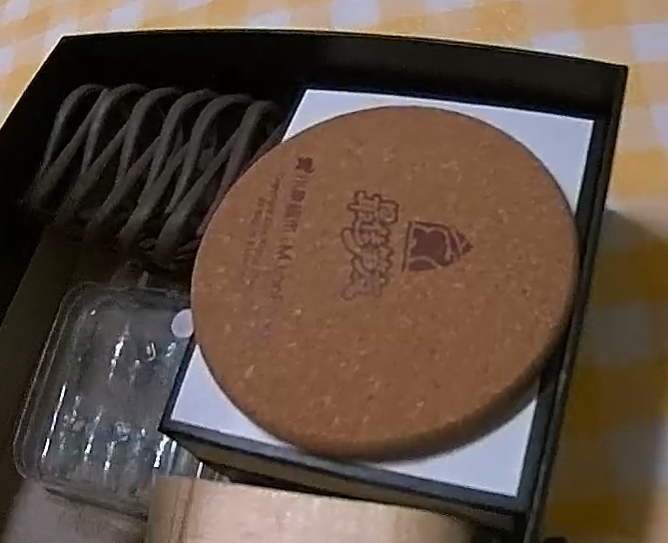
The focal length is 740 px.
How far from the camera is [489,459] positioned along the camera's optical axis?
15.7 cm

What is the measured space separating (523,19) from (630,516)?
19.6cm

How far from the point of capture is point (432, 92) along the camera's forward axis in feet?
0.702

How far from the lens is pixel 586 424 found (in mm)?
203

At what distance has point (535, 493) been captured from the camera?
0.461ft

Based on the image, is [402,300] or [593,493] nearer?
[402,300]

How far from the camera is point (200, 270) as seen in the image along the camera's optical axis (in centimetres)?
19.4

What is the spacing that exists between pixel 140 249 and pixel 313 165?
2.59 inches

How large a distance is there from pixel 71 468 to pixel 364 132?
0.150 metres

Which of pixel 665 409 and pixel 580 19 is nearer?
pixel 665 409

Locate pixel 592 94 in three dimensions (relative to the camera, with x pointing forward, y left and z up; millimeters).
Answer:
(192, -69, 51)

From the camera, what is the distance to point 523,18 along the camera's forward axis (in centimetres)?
28.1

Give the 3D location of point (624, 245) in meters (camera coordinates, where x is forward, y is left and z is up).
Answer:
(0.228, -0.094, 0.010)

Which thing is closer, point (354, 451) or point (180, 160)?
point (354, 451)

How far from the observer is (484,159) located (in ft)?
0.615

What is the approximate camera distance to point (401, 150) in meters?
0.195

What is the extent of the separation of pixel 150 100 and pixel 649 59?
184mm

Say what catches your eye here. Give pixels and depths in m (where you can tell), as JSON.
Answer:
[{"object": "white-topped box", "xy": [558, 149], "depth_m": 0.193}, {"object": "round cork coaster", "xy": [388, 278], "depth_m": 0.177}, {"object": "clear plastic case", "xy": [109, 398]}, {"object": "black open box", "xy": [578, 318], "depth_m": 0.161}, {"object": "coiled grey cable", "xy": [149, 159]}]
